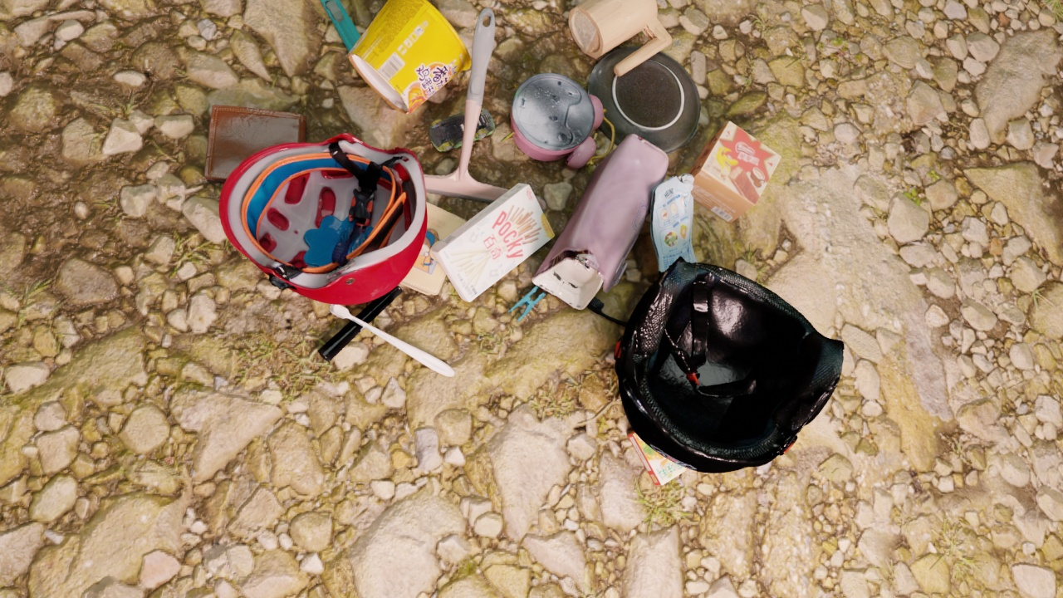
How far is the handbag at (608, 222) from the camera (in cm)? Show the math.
Endpoints: (654, 145), (563, 302)
Physical size ~ 23.7 cm
Size in pixels = sqrt((654 - 563)**2 + (302 - 145)**2) = 181 px
Focal length ~ 760 px
Distance from the camera = focal length * physical size / size in pixels = 760 * 23.7 / 181 = 99.5 cm
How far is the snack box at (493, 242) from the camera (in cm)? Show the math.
Endpoints: (447, 276), (541, 207)
Physical size ~ 15.5 cm
Size in pixels = sqrt((541 - 447)**2 + (276 - 207)**2) = 117 px
Distance from the camera = focal length * physical size / size in pixels = 760 * 15.5 / 117 = 100.7 cm
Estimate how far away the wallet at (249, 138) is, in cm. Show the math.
Endpoints: (207, 140), (305, 140)
Physical size ~ 12.7 cm
Size in pixels = 305 - 207 = 98 px
Distance from the camera = focal length * physical size / size in pixels = 760 * 12.7 / 98 = 98.5 cm
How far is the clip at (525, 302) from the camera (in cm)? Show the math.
Endpoints: (516, 321), (546, 292)
Physical size ~ 5.6 cm
Size in pixels = sqrt((546 - 516)**2 + (321 - 292)**2) = 42 px
Distance from the camera = focal length * physical size / size in pixels = 760 * 5.6 / 42 = 101.3 cm
